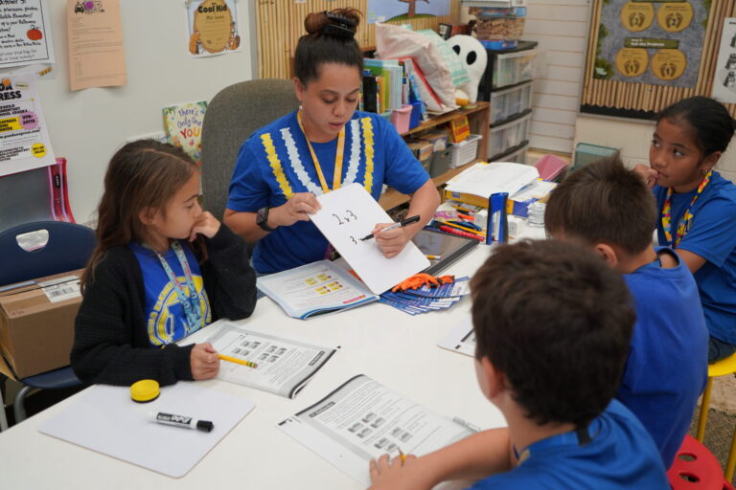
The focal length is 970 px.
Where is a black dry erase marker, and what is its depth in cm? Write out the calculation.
Position in the image: (181, 421)
Edge pixels: (149, 414), (214, 427)
Size in the image = sqrt((214 - 149)^2 + (427 - 414)^2) = 66 px
Physical size ≈ 10.0 cm
Distance = focal length * physical size / size in the image = 970 * 10.0 / 66 = 147.0 cm
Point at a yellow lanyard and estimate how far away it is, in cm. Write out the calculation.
Position in the image: (336, 157)
Edge pixels: (300, 109), (339, 188)
Size in the image = sqrt((339 - 300)^2 + (188 - 109)^2) = 88 px
Physical size ≈ 18.6 cm
Distance = focal length * physical size / size in the image = 970 * 18.6 / 88 = 205.0 cm
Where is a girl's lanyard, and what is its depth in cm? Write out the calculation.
Position in the image: (180, 293)
Edge pixels: (172, 243), (198, 328)
Size in the image = sqrt((198 - 172)^2 + (328 - 243)^2) = 89 px
Physical size ≈ 15.9 cm
Distance = focal length * physical size / size in the image = 970 * 15.9 / 89 = 173.3 cm
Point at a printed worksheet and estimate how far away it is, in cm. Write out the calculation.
Position in the image: (369, 426)
Edge pixels: (279, 426), (472, 430)
Size in the image = sqrt((472 - 279)^2 + (430 - 426)^2) = 193 px
Physical size ≈ 29.3 cm
Distance = focal length * physical size / size in the image = 970 * 29.3 / 193 = 147.3 cm
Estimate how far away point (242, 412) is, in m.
1.492
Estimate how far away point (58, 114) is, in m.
2.245
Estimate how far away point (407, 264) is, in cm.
193.0
